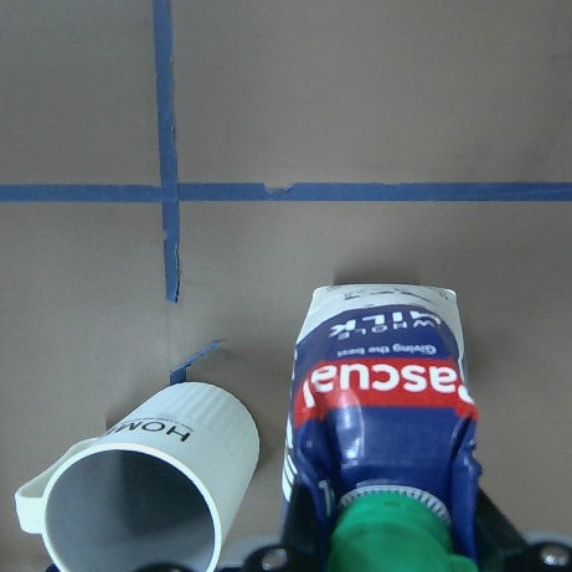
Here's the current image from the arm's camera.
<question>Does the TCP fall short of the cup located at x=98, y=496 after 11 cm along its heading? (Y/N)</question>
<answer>Y</answer>
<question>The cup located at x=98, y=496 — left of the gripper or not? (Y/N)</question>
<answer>Y</answer>
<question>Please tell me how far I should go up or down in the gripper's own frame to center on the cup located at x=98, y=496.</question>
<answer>6.2 cm down</answer>
